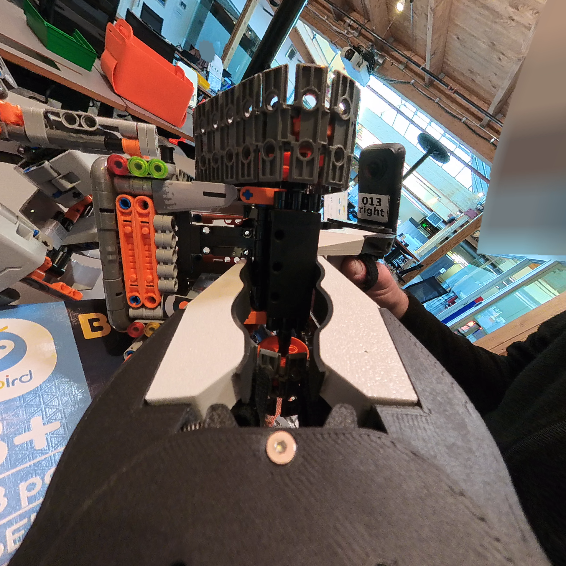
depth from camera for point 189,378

Roughly 67 millimeters.

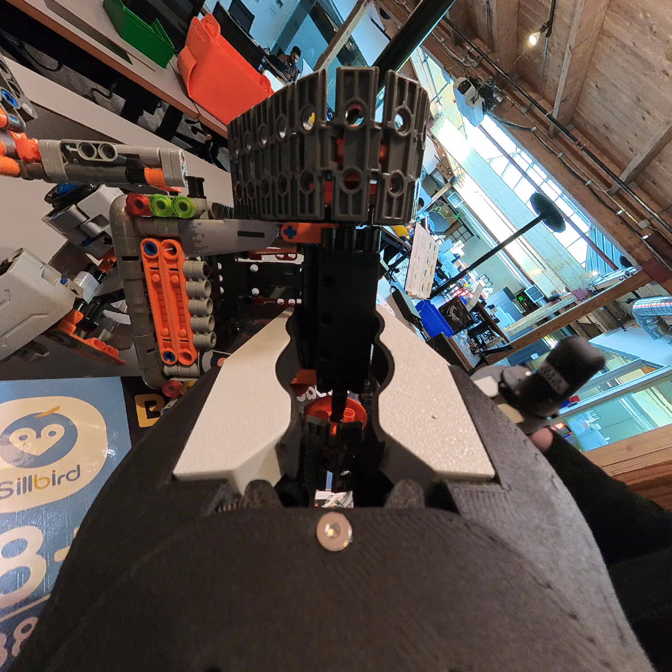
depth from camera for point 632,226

Roughly 3982 millimeters.

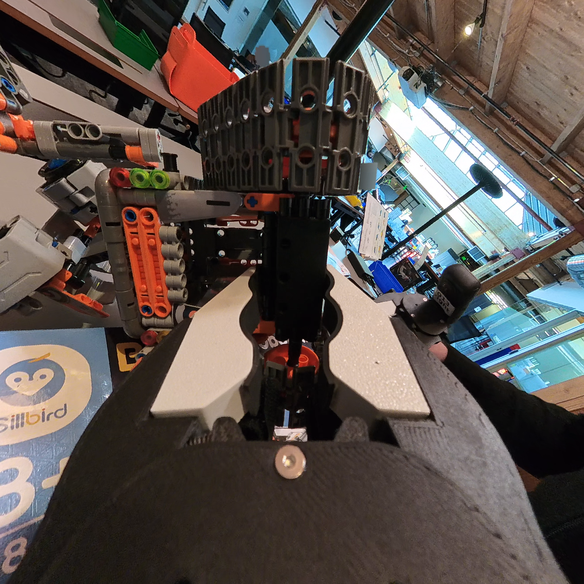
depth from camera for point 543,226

Roughly 4914 millimeters.

